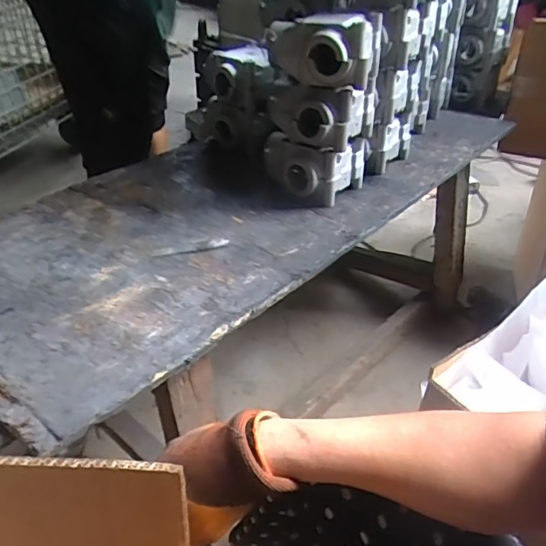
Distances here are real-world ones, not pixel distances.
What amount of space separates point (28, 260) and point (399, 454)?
20.88 inches

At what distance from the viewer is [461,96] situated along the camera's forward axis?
1.31 metres

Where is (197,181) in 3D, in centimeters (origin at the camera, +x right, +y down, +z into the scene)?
(-12.8, -15.4, 87.2)

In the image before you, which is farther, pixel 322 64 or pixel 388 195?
pixel 388 195

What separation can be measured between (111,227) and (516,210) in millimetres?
1584

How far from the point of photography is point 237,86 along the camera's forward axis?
0.90m

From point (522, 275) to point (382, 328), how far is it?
0.58 meters

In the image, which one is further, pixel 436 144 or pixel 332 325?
pixel 332 325

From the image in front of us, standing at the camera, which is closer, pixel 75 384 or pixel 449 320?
pixel 75 384

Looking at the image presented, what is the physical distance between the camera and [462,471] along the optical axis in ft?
1.15

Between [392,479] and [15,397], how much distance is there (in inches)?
13.34

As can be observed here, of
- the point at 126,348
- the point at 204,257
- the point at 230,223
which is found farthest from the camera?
the point at 230,223

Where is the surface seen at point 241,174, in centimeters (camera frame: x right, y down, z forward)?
(-5.3, -16.5, 86.5)

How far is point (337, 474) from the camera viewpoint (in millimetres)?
362

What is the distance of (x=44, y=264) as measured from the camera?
658 millimetres

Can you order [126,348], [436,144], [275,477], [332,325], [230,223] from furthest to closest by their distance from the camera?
[332,325], [436,144], [230,223], [126,348], [275,477]

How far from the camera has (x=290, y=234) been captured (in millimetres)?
727

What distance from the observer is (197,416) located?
0.63 meters

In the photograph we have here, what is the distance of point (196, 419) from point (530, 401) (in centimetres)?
48.5

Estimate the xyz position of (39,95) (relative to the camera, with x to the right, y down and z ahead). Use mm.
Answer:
(-785, -597, 1737)

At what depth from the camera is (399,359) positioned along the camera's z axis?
1162 millimetres

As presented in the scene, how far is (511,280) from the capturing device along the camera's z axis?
4.955ft

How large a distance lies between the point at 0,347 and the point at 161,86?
3.090ft
